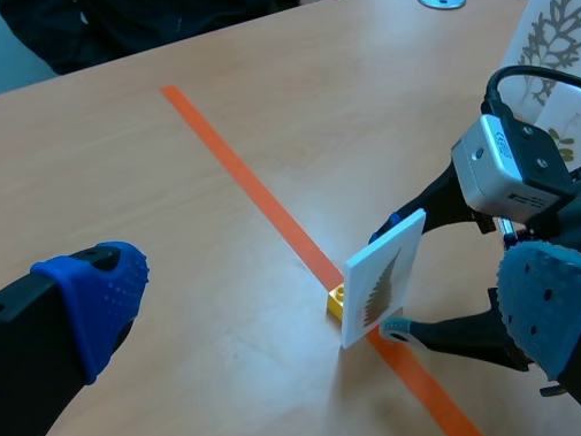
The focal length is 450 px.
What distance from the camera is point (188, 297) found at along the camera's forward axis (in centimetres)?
35.9

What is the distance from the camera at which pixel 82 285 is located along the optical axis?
3.36 inches

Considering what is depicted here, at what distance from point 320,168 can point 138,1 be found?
0.544m

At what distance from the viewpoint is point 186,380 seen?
0.316 m

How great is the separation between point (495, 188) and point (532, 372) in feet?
0.633

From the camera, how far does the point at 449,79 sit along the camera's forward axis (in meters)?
0.546

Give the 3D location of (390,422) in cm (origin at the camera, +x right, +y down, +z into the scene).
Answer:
(6.7, 13.8, 29.7)

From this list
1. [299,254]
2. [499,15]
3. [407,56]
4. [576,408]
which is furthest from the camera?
[499,15]

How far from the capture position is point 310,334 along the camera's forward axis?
33.8 centimetres

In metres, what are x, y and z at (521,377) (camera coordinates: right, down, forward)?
(0.166, 0.115, 0.318)

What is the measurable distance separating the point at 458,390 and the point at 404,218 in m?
0.130

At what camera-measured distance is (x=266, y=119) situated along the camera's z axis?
50.0cm

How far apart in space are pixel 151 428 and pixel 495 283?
28.5 centimetres

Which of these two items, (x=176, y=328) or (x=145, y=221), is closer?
(x=176, y=328)

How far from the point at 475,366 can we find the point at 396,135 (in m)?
0.254

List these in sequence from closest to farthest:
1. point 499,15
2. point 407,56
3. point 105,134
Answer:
point 105,134, point 407,56, point 499,15

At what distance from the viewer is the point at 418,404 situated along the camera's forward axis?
30.5cm

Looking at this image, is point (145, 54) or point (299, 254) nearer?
point (299, 254)

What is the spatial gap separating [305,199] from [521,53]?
0.985ft

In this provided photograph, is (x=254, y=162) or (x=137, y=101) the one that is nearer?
(x=254, y=162)

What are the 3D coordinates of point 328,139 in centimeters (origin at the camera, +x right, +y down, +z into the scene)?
(4.0, -8.1, 47.8)

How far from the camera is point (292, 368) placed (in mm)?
321

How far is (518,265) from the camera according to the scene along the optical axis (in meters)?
0.103
